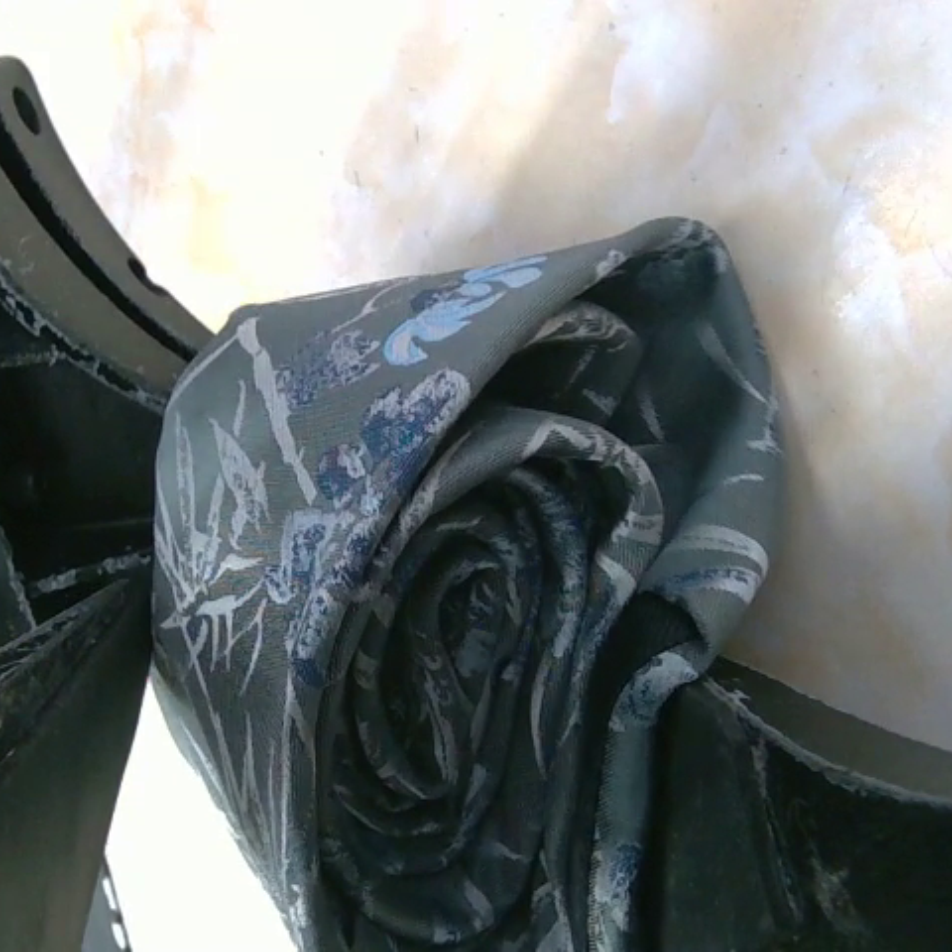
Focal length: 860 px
Left of the end effector or right of it, where's the fabric @ (467, 465)? Tell me briefly.
Relative to my fingers, the fabric @ (467, 465) is on my right.
